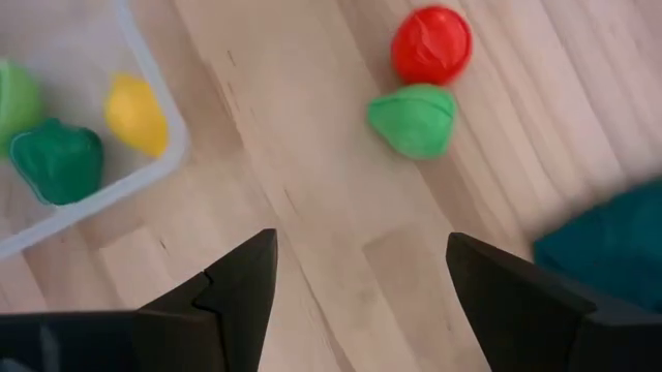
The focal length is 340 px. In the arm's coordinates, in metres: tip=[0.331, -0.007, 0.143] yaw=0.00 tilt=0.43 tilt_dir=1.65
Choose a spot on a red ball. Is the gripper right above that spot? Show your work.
Red ball: at (430, 44)
Where the gripper would land: (350, 228)
Offset right in the picture ≈ 0.052 m
Offset up in the picture ≈ 0.122 m
Picture right, in the arm's axes = (cos(yaw), sin(yaw)) = (cos(0.00), sin(0.00)) = (1.000, 0.000)
Picture up, in the arm's axes = (-sin(yaw), cos(yaw)) = (0.000, 1.000)
Move = offset right · picture right + offset up · picture up = 0.052 · (1.000, 0.000) + 0.122 · (0.000, 1.000) = (0.052, 0.122) m
New position = tip + move = (0.331, -0.007) + (0.052, 0.122) = (0.383, 0.115) m
Distance to move = √(0.052² + 0.122²) = 0.133 m
Lined up (within 0.02 m)? 0.133 ≥ 0.02, so no
